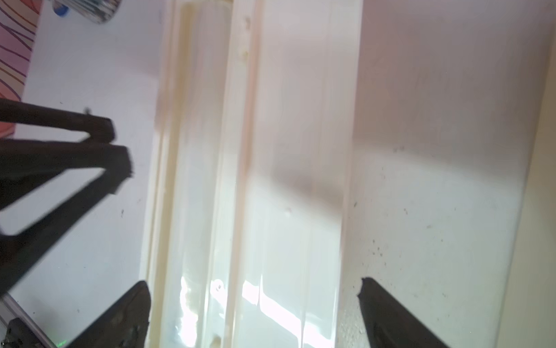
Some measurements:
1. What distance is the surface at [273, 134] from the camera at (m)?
Close to 0.144 m.
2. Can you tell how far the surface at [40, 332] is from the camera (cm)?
It's roughly 33.5 cm from the lens.
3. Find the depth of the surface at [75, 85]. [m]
0.337 m or so.
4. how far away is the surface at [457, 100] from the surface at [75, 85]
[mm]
Roughly 505 mm in a straight line.
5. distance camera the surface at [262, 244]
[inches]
5.8 in, roughly.
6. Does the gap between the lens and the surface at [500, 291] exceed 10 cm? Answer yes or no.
Yes.
